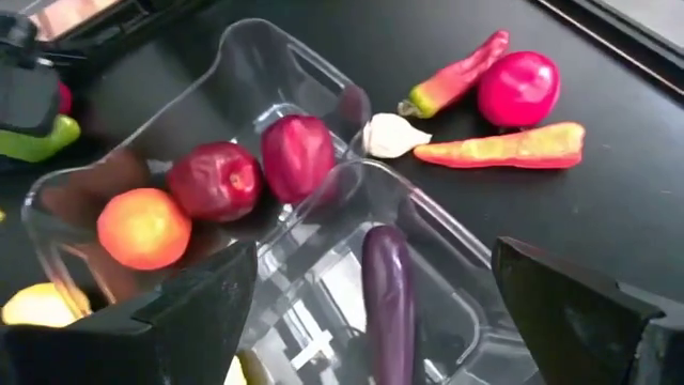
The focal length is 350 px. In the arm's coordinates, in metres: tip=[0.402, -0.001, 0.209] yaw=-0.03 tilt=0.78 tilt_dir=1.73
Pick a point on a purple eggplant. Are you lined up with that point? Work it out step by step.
Purple eggplant: at (390, 294)
Spot straight below the gripper: (406, 307)
Error right in the picture ~ -0.011 m
Error up in the picture ~ 0.010 m
Picture right, in the arm's axes = (cos(yaw), sin(yaw)) = (cos(-0.03), sin(-0.03)) = (1.000, -0.030)
Picture up, in the arm's axes = (-sin(yaw), cos(yaw)) = (0.030, 1.000)
Move = error right * picture right + error up * picture up = -0.011 * (1.000, -0.030) + 0.010 * (0.030, 1.000) = (-0.011, 0.010) m
New position = tip + move = (0.402, -0.001) + (-0.011, 0.010) = (0.391, 0.009) m
Length of the move = sqrt((-0.011)**2 + 0.010**2) = 0.015 m
Lined up (within 0.02 m)? 0.015 < 0.02, so yes
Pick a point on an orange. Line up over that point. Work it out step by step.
Orange: at (143, 227)
Spot straight below the gripper: (406, 307)
Error right in the picture ~ -0.218 m
Error up in the picture ~ 0.064 m
Picture right, in the arm's axes = (cos(yaw), sin(yaw)) = (cos(-0.03), sin(-0.03)) = (1.000, -0.030)
Picture up, in the arm's axes = (-sin(yaw), cos(yaw)) = (0.030, 1.000)
Move = error right * picture right + error up * picture up = -0.218 * (1.000, -0.030) + 0.064 * (0.030, 1.000) = (-0.216, 0.071) m
New position = tip + move = (0.402, -0.001) + (-0.216, 0.071) = (0.186, 0.070) m
Length of the move = sqrt((-0.216)**2 + 0.071**2) = 0.227 m
Lined up before moving (within 0.02 m)? 0.227 >= 0.02, so no
